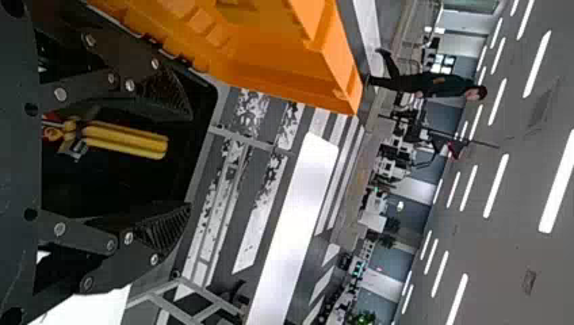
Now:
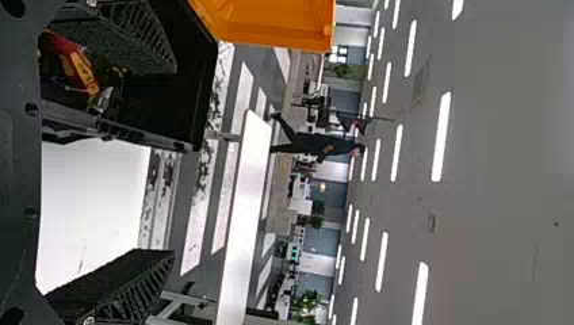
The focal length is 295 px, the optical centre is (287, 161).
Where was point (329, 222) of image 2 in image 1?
[402, 244]
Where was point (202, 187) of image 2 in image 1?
[267, 191]
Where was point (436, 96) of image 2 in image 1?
[562, 128]
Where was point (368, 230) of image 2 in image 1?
[445, 266]
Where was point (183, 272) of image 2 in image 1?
[235, 271]
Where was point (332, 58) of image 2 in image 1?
[434, 68]
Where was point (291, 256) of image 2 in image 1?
[354, 271]
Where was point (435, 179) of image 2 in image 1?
[543, 229]
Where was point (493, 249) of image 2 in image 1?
out of view
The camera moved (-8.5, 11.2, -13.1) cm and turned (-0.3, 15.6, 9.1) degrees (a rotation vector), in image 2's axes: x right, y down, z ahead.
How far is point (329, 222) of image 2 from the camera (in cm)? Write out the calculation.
Match in image 1: (402, 244)
Lens distortion: small
Without the rotation = (402, 244) rotated by (0.3, -15.6, -9.1) degrees = (327, 225)
Shift in y = 225 - 222 = 3 px, too small to triangulate
Estimated depth ~ 1182.4 cm
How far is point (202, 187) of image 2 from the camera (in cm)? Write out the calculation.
Match in image 1: (267, 191)
Lens distortion: small
Without the rotation = (267, 191) rotated by (0.3, -15.6, -9.1) degrees = (188, 201)
Shift in x = 188 - 202 = -14 px
Pixels from centre = 188 - 287 = -99 px
Depth = (focal length * move right - pixels from centre * move ahead) / shift = (295 * (-8.5) - (-99) * (-13.1)) / (-14) = (-2507.5 - 1296.9) / (-14) = -3804.4 / (-14) = 271.7 cm
